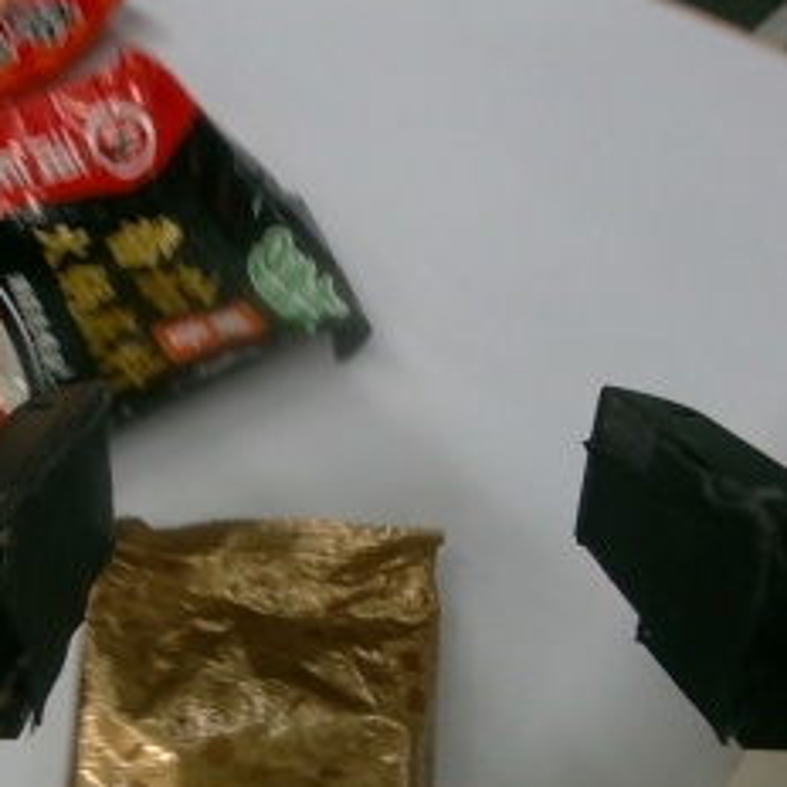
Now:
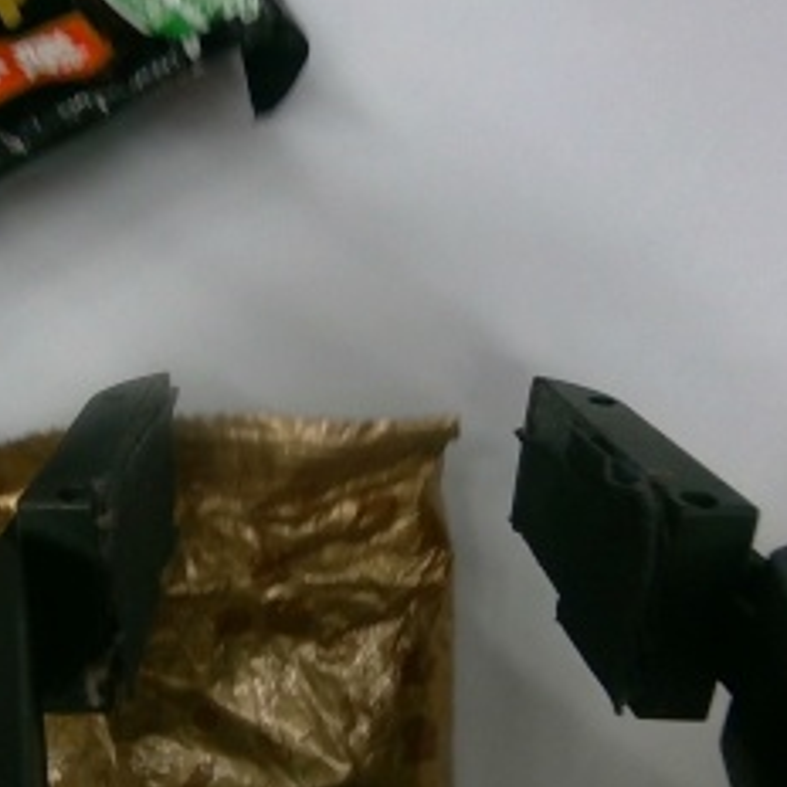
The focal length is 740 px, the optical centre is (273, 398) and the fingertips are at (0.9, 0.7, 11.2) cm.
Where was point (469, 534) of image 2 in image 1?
[451, 611]
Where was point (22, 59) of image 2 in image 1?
[216, 324]
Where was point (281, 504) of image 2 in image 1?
[343, 574]
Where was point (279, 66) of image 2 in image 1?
[352, 337]
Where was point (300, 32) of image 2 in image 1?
[368, 323]
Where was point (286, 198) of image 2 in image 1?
[356, 409]
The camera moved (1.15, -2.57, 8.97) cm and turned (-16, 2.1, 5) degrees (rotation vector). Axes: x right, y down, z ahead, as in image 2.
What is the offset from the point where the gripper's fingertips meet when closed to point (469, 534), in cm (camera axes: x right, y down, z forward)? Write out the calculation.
In image 1: (451, 611)
Lens distortion: small
Without the rotation = (451, 611) rotated by (16, -2.1, -5) degrees = (425, 384)
Shift in y = 384 - 534 = -150 px
Pixels from centre = 384 - 398 = -14 px
Depth = (focal length × move down - pixels from centre × move ahead) / shift = (740 × (-2.57) - (-14) × 8.97) / (-150) = (-1901.8 - (-125.58)) / (-150) = -1776.22 / (-150) = 11.8 cm
Right of the camera = (x - centre x) × depth / focal length = (469 - 273) × 11.8 / 740 = 3.1 cm
Down from the camera = (y - centre y) × depth / focal length = (534 - 398) × 11.8 / 740 = 2.2 cm
Offset = (right, down, depth) - fingertips = (3.1, 2.2, 11.8) - (0.9, 0.7, 11.2) = (2.2, 1.5, 0.6) cm
Between the fingers? maybe
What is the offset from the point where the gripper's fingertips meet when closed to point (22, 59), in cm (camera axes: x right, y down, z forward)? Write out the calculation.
In image 1: (216, 324)
Lens distortion: small
Without the rotation = (216, 324) rotated by (16, -2.1, -5) degrees = (167, 110)
Shift in x = 167 - 22 = 145 px
Pixels from centre = 167 - 273 = -106 px
Depth = (focal length × move right - pixels from centre × move ahead) / shift = (740 × 1.15 - (-106) × 8.97) / 145 = (851 - (-950.82)) / 145 = 1801.82 / 145 = 12.4 cm
Right of the camera = (x - centre x) × depth / focal length = (22 - 273) × 12.4 / 740 = -4.2 cm
Down from the camera = (y - centre y) × depth / focal length = (59 - 398) × 12.4 / 740 = -5.7 cm
Offset = (right, down, depth) - fingertips = (-4.2, -5.7, 12.4) - (0.9, 0.7, 11.2) = (-5.1, -6.4, 1.2) cm
Between the fingers? no
